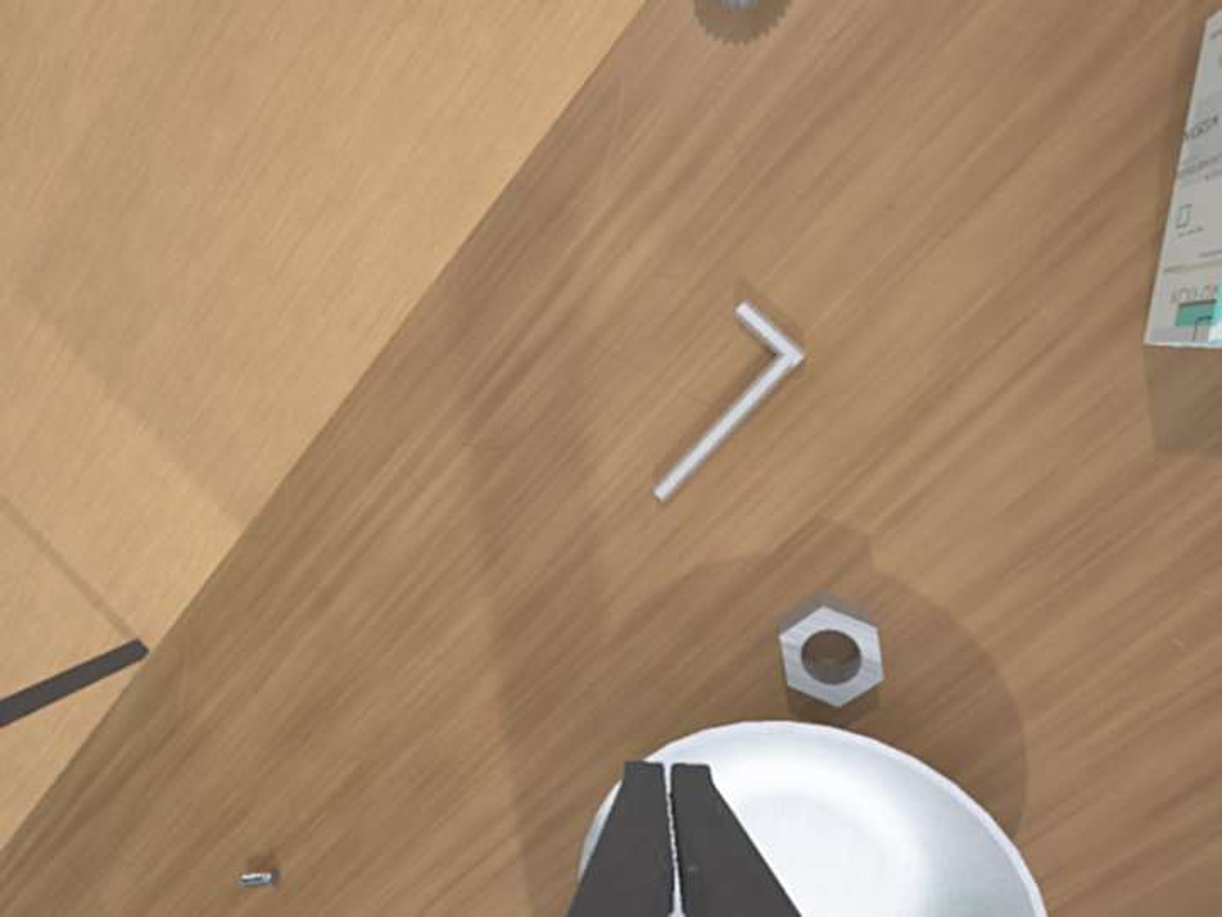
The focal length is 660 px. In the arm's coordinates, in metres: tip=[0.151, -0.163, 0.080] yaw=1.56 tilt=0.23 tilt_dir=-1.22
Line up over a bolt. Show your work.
Bolt: pixel (262, 878)
Spot straight below the gripper: (721, 563)
Error right in the image ≈ -0.212 m
Error up in the image ≈ -0.184 m
Image right, in the arm's axes = (cos(yaw), sin(yaw)) = (cos(1.56), sin(1.56)) = (0.011, 1.000)
Image up, in the arm's axes = (-sin(yaw), cos(yaw)) = (-1.000, 0.011)
Move = error right × image right + error up × image up = -0.212 × (0.011, 1.000) + (-0.184) × (-1.000, 0.011) = (0.182, -0.214) m
Target = tip + move = (0.151, -0.163) + (0.182, -0.214) = (0.333, -0.377) m
Length of the move = √(0.182² + (-0.214)²) = 0.281 m
Lined up before moving (within 0.02 m)? 0.281 ≥ 0.02, so no
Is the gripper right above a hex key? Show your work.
Hex key: pixel (744, 403)
Spot straight below the gripper: (721, 563)
Error right in the image ≈ 0.004 m
Error up in the image ≈ 0.061 m
Image right, in the arm's axes = (cos(yaw), sin(yaw)) = (cos(1.56), sin(1.56)) = (0.011, 1.000)
Image up, in the arm's axes = (-sin(yaw), cos(yaw)) = (-1.000, 0.011)
Move = error right × image right + error up × image up = 0.004 × (0.011, 1.000) + 0.061 × (-1.000, 0.011) = (-0.061, 0.005) m
Target = tip + move = (0.151, -0.163) + (-0.061, 0.005) = (0.090, -0.158) m
Length of the move = √((-0.061)² + 0.005²) = 0.061 m
Lined up (within 0.02 m)? 0.061 ≥ 0.02, so no
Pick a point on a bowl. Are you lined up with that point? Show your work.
Bowl: pixel (854, 824)
Spot straight below the gripper: (721, 563)
Error right in the image ≈ 0.056 m
Error up in the image ≈ -0.095 m
Image right, in the arm's axes = (cos(yaw), sin(yaw)) = (cos(1.56), sin(1.56)) = (0.011, 1.000)
Image up, in the arm's axes = (-sin(yaw), cos(yaw)) = (-1.000, 0.011)
Move = error right × image right + error up × image up = 0.056 × (0.011, 1.000) + (-0.095) × (-1.000, 0.011) = (0.096, 0.055) m
Target = tip + move = (0.151, -0.163) + (0.096, 0.055) = (0.247, -0.108) m
Length of the move = √(0.096² + 0.055²) = 0.111 m
Lined up (within 0.02 m)? 0.111 ≥ 0.02, so no
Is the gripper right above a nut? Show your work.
Nut: pixel (830, 675)
Spot straight below the gripper: (721, 563)
Error right in the image ≈ 0.042 m
Error up in the image ≈ -0.035 m
Image right, in the arm's axes = (cos(yaw), sin(yaw)) = (cos(1.56), sin(1.56)) = (0.011, 1.000)
Image up, in the arm's axes = (-sin(yaw), cos(yaw)) = (-1.000, 0.011)
Move = error right × image right + error up × image up = 0.042 × (0.011, 1.000) + (-0.035) × (-1.000, 0.011) = (0.035, 0.042) m
Target = tip + move = (0.151, -0.163) + (0.035, 0.042) = (0.186, -0.121) m
Length of the move = √(0.035² + 0.042²) = 0.055 m
Lined up (within 0.02 m)? 0.055 ≥ 0.02, so no
